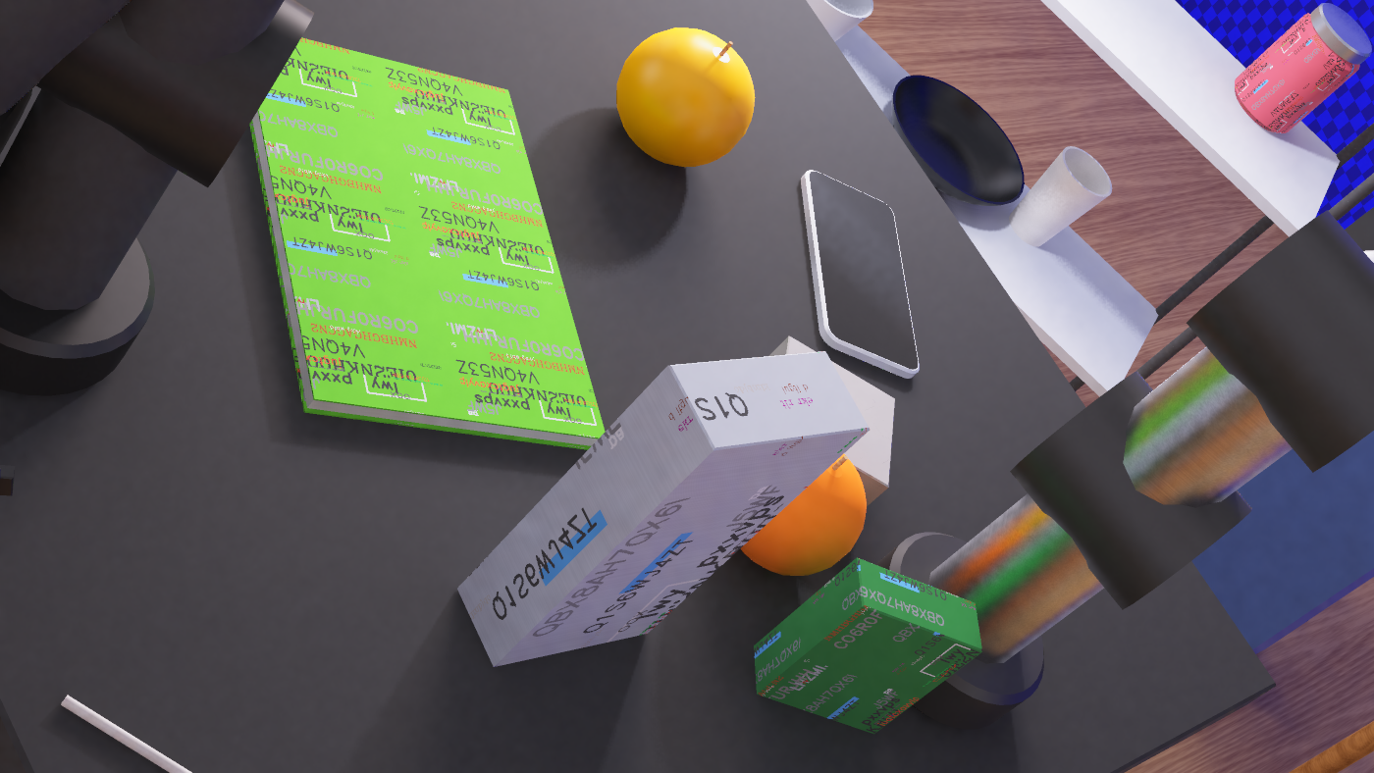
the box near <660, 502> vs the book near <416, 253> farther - The book
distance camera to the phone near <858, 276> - 48.2 inches
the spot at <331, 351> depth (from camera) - 36.7 inches
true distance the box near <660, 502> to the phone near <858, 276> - 17.7 inches
